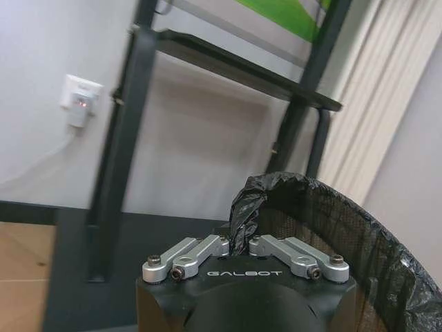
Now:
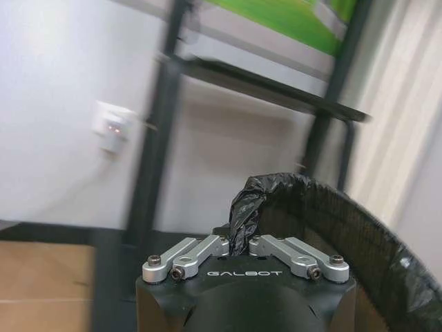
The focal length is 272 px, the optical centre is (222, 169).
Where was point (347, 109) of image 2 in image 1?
[324, 98]
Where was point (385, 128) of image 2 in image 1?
[356, 119]
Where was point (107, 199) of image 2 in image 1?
[72, 177]
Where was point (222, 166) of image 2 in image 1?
[195, 148]
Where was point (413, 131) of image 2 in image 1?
[381, 123]
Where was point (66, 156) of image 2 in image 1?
[26, 130]
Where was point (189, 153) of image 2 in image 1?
[161, 134]
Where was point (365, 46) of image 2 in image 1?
[343, 35]
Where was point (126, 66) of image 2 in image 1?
[95, 36]
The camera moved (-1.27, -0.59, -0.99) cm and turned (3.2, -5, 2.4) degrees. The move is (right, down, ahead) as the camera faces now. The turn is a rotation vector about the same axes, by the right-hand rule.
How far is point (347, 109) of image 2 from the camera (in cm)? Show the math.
Match in image 1: (324, 98)
Lens distortion: small
Without the rotation = (324, 98) rotated by (-3.2, 5, -2.4) degrees = (348, 107)
Shift in y = 107 - 109 = -2 px, too small to triangulate
Depth by eye ≈ 65.3 cm
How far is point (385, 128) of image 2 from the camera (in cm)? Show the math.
Match in image 1: (356, 119)
Lens distortion: small
Without the rotation = (356, 119) rotated by (-3.2, 5, -2.4) degrees = (383, 126)
Shift in x = 383 - 385 = -2 px, too small to triangulate
Depth by eye ≈ 91.5 cm
